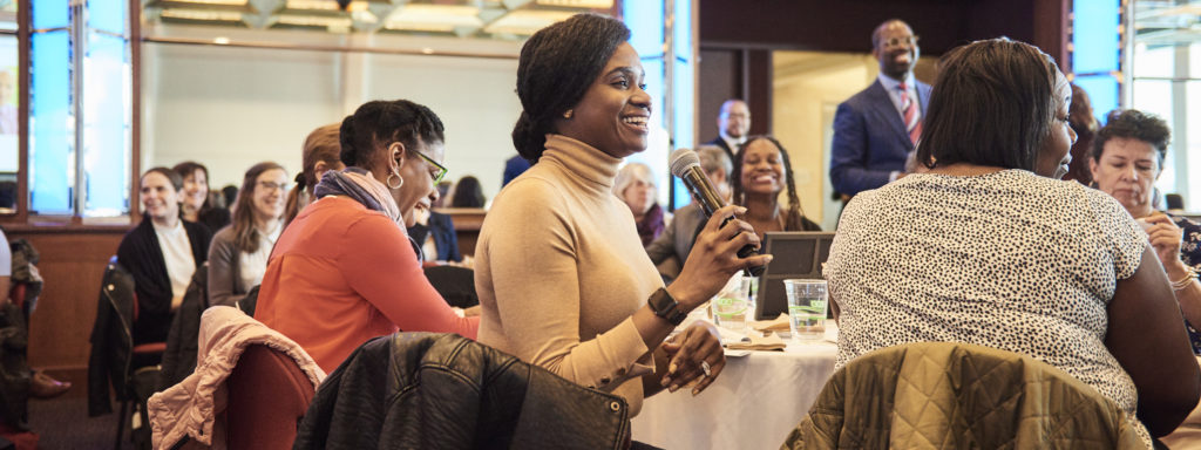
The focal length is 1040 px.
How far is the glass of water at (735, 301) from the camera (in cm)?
276.2
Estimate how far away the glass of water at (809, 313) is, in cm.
255.3
